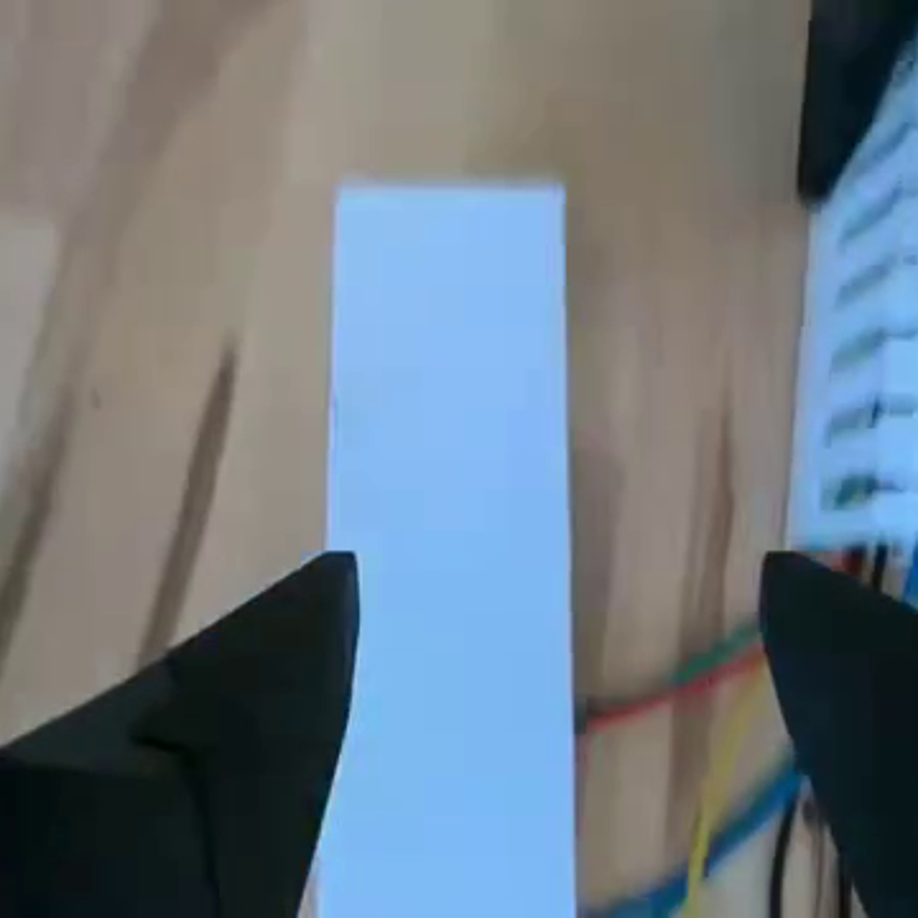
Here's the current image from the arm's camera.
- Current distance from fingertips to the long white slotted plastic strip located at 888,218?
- 107 millimetres
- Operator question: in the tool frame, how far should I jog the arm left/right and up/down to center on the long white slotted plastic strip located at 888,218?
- right: 66 millimetres, up: 43 millimetres
